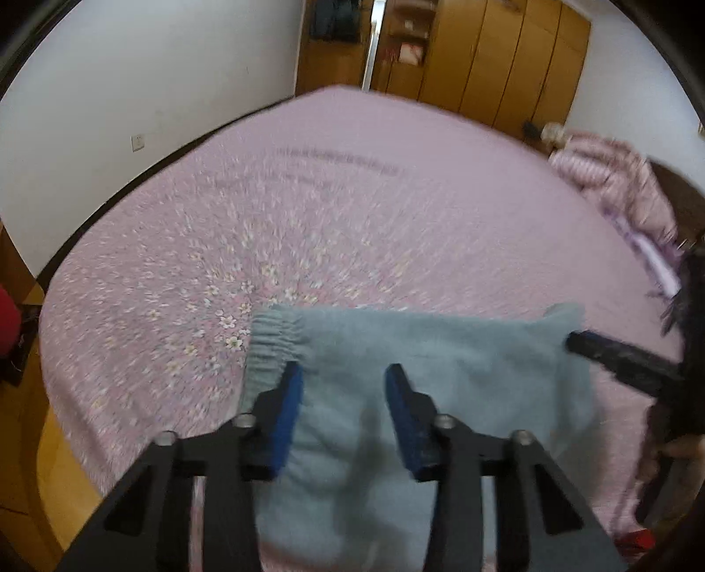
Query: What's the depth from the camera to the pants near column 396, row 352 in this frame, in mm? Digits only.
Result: 170
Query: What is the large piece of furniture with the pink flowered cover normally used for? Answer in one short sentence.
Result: It is normally used for sleeping or resting on.
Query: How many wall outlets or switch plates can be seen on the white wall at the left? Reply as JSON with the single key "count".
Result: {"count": 1}
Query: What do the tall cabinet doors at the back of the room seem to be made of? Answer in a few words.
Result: Yellowish-brown wood
